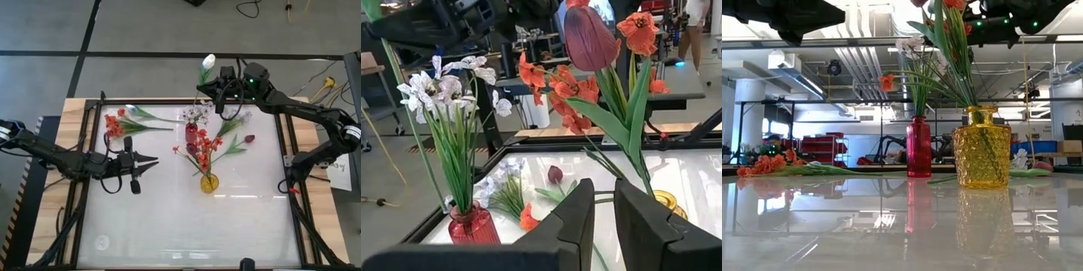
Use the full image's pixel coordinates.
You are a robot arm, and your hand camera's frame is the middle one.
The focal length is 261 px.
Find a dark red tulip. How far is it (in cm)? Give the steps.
Pixel: (590, 35)
Opposite edges: (565, 38), (616, 38)
Size in the image = 616 - 565 = 51 px
True size ≈ 3.6 cm
Distance = focal length · true size / size in the image = 261 · 3.6 / 51 = 18.4 cm
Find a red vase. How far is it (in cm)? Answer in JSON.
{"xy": [474, 227], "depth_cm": 30.2}
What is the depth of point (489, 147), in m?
2.609
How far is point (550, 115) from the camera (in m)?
3.471
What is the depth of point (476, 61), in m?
0.262
